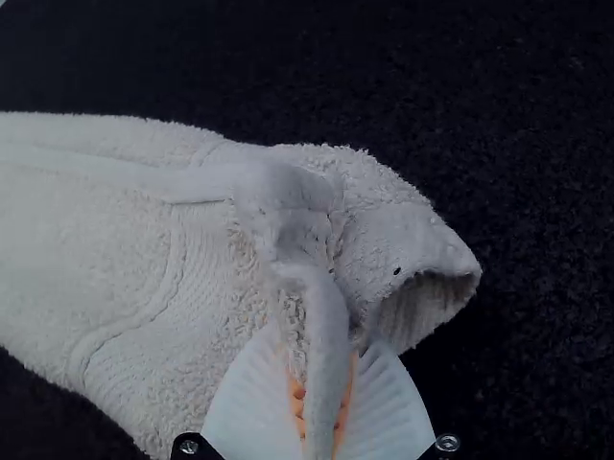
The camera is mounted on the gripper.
### The spot at [425, 306]: less than 7 centimetres from camera? (Y/N)
N

### Roughly how far is the spot at [481, 144] from the spot at [516, 399] in the actual scene?
Estimated: 7.1 centimetres.

### What's the depth of the spot at [481, 144] in this frame?
The spot at [481, 144] sits about 13.8 centimetres away.

### Length of the straight line joining the spot at [523, 423] and the spot at [425, 306]?
It comes to 3.7 centimetres.

